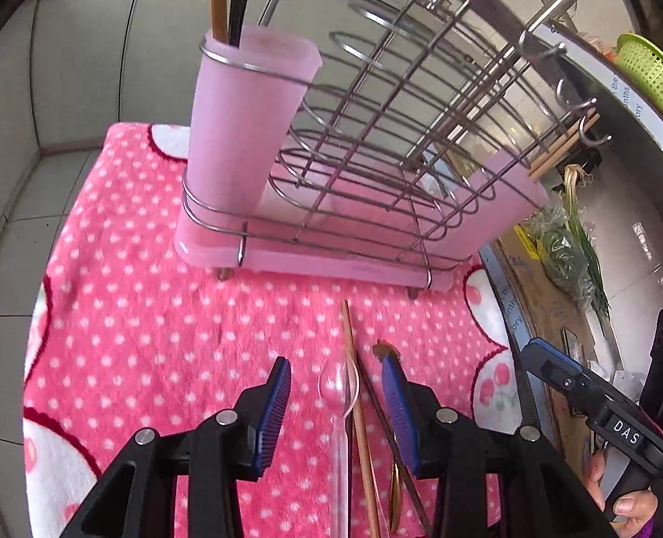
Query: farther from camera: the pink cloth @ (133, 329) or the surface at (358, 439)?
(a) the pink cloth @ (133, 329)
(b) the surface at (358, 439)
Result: (b) the surface at (358, 439)
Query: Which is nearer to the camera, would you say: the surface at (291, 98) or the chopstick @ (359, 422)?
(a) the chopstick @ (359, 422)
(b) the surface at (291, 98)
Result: (b) the surface at (291, 98)
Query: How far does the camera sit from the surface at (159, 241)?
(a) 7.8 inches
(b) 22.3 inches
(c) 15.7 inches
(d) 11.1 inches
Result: (a) 7.8 inches
